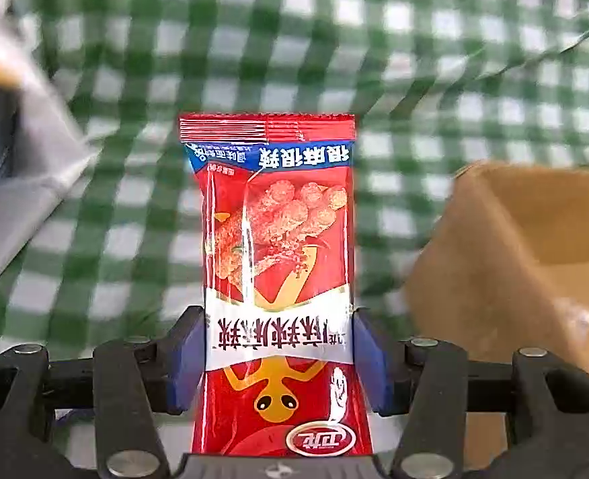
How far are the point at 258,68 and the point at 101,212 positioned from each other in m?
0.216

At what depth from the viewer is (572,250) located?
42.2 centimetres

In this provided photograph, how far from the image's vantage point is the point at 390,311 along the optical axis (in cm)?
40.0

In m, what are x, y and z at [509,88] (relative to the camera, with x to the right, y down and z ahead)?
(0.273, -0.185, 0.567)

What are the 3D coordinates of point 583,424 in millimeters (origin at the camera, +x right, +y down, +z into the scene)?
(44, 29, 64)

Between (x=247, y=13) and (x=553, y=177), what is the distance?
1.031ft

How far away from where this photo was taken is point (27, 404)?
7.0 cm

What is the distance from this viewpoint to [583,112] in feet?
1.936

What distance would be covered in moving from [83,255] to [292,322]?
272 mm

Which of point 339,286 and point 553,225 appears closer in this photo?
point 339,286

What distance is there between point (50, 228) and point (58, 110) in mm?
96

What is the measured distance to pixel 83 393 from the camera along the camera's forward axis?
87 mm

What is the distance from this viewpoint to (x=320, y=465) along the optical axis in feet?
0.213

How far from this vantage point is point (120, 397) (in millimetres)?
77

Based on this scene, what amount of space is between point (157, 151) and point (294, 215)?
0.357m

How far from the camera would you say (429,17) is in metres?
0.506

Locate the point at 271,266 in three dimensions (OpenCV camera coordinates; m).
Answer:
(-0.007, 0.008, 0.155)

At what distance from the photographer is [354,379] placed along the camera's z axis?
5.76 inches

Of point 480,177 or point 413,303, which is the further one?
point 413,303

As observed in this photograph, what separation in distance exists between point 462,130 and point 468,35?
11.5 centimetres

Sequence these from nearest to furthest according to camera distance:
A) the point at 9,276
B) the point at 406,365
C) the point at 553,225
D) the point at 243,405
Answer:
1. the point at 406,365
2. the point at 243,405
3. the point at 9,276
4. the point at 553,225

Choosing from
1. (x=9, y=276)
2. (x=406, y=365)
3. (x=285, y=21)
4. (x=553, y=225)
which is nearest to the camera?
(x=406, y=365)

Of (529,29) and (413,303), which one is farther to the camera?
(529,29)
